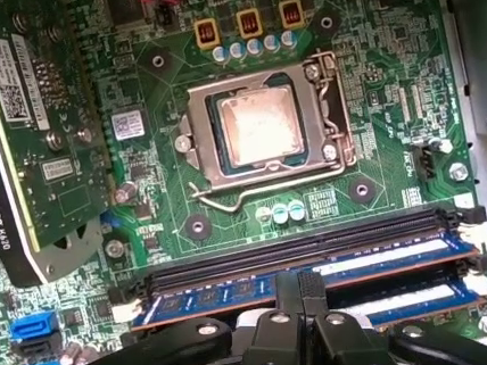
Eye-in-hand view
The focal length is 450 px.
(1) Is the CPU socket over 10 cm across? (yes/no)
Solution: no
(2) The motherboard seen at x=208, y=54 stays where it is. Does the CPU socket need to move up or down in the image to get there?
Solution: up
